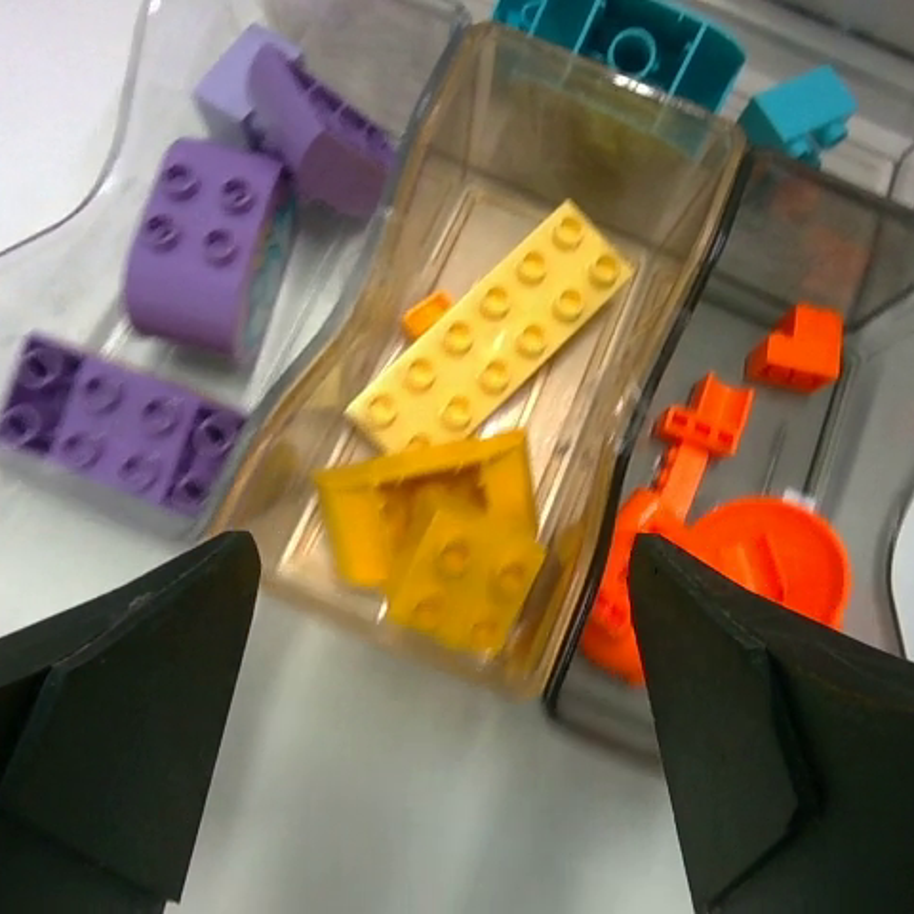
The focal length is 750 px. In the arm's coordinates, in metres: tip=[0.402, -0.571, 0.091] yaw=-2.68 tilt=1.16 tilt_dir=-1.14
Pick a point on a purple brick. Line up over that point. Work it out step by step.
Purple brick: at (126, 429)
Where the gripper would land: (433, 572)
Offset right in the image ≈ -0.080 m
Offset up in the image ≈ 0.037 m
Image right, in the arm's axes = (cos(yaw), sin(yaw)) = (cos(-2.68), sin(-2.68)) = (-0.895, -0.445)
Image up, in the arm's axes = (-sin(yaw), cos(yaw)) = (0.445, -0.895)
Move = offset right × image right + offset up × image up = -0.080 × (-0.895, -0.445) + 0.037 × (0.445, -0.895) = (0.088, 0.002) m
Goal = tip + move = (0.402, -0.571) + (0.088, 0.002) = (0.490, -0.569) m
Distance to move = √(0.088² + 0.002²) = 0.088 m
Lined up to begin with (within 0.02 m)? 0.088 ≥ 0.02, so no
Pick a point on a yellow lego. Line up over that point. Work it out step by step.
Yellow lego: at (431, 398)
Where the gripper would land: (433, 572)
Offset right in the image ≈ -0.001 m
Offset up in the image ≈ 0.054 m
Image right, in the arm's axes = (cos(yaw), sin(yaw)) = (cos(-2.68), sin(-2.68)) = (-0.895, -0.445)
Image up, in the arm's axes = (-sin(yaw), cos(yaw)) = (0.445, -0.895)
Move = offset right × image right + offset up × image up = -0.001 × (-0.895, -0.445) + 0.054 × (0.445, -0.895) = (0.025, -0.048) m
Goal = tip + move = (0.402, -0.571) + (0.025, -0.048) = (0.427, -0.619) m
Distance to move = √(0.025² + (-0.048)²) = 0.054 m
Lined up to begin with (within 0.02 m)? 0.054 ≥ 0.02, so no
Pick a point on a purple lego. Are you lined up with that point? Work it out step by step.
Purple lego: at (219, 195)
Where the gripper would land: (433, 572)
Offset right in the image ≈ -0.058 m
Offset up in the image ≈ 0.101 m
Image right, in the arm's axes = (cos(yaw), sin(yaw)) = (cos(-2.68), sin(-2.68)) = (-0.895, -0.445)
Image up, in the arm's axes = (-sin(yaw), cos(yaw)) = (0.445, -0.895)
Move = offset right × image right + offset up × image up = -0.058 × (-0.895, -0.445) + 0.101 × (0.445, -0.895) = (0.097, -0.065) m
Goal = tip + move = (0.402, -0.571) + (0.097, -0.065) = (0.499, -0.636) m
Distance to move = √(0.097² + (-0.065)²) = 0.117 m
Lined up (within 0.02 m)? 0.117 ≥ 0.02, so no
